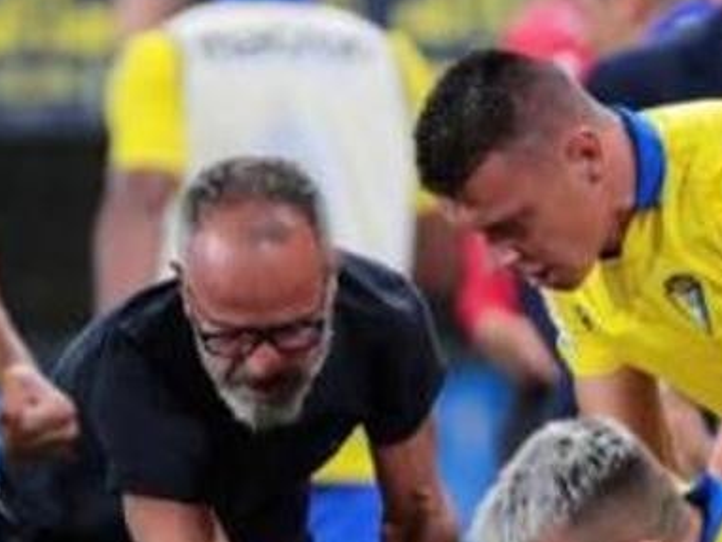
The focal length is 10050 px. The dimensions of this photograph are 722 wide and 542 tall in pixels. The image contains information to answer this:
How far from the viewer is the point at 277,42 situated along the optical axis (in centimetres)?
2285

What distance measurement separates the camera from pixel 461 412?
30857 millimetres

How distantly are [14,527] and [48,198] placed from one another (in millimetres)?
18716

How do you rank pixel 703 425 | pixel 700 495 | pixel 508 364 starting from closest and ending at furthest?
pixel 700 495, pixel 703 425, pixel 508 364

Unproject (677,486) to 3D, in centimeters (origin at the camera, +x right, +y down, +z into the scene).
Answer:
(44, 30, 1407)

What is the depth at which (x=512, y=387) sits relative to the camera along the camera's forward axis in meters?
28.1

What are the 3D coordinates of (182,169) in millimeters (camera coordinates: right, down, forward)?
(-402, -229, 22661)

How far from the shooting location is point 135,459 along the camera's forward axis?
1610 cm

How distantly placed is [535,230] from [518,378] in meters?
9.15

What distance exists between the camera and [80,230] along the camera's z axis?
36261mm

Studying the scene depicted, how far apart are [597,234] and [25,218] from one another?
2101 centimetres

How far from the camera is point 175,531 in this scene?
633 inches

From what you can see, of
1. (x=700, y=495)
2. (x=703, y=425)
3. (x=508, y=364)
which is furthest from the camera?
(x=508, y=364)

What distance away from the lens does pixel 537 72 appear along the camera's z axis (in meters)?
15.2

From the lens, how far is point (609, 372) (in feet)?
54.4

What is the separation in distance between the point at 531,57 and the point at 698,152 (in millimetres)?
297

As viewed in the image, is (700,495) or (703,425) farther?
(703,425)

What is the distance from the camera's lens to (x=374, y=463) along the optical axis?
16.9 metres

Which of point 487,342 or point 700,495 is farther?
point 487,342

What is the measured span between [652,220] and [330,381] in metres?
1.12

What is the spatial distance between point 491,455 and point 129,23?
9.61ft

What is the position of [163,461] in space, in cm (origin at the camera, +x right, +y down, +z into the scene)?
(-32, 31, 1610)
